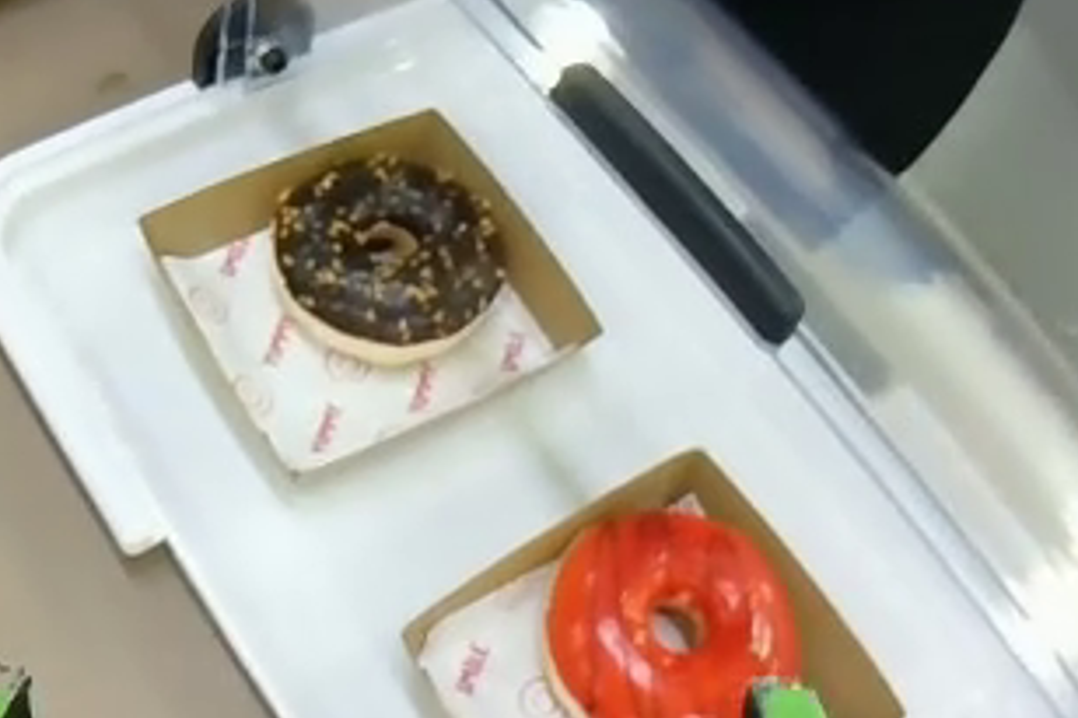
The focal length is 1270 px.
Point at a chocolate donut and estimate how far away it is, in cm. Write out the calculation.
Position in the image: (386, 250)
Edge pixels: (280, 285), (498, 231)
Size in pixels = √((498 - 280)² + (285 - 231)²) = 225 px
Physical size ≈ 9.0 cm
Distance from the camera = focal length × physical size / size in pixels = 1270 × 9.0 / 225 = 50.8 cm
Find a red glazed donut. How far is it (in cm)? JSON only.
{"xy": [666, 611], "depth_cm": 44.3}
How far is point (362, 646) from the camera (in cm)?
44.4
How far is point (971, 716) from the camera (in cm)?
45.5
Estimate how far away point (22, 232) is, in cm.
50.5
